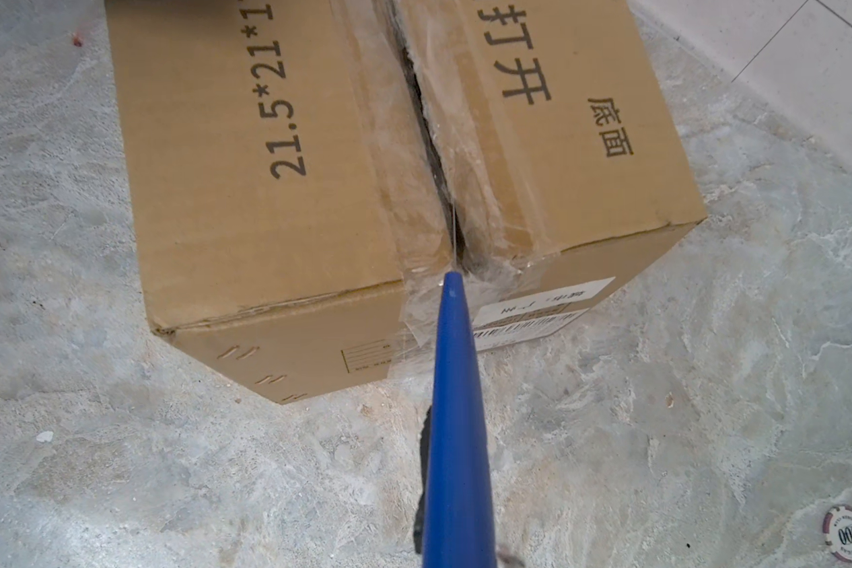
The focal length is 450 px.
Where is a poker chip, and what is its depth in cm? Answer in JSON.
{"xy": [844, 523], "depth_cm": 36.4}
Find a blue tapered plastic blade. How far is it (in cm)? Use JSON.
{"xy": [457, 565], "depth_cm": 8.0}
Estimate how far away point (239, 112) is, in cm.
15.6
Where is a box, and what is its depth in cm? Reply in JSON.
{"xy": [292, 223], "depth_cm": 15.1}
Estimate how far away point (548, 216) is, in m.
0.161
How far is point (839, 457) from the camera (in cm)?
37.9
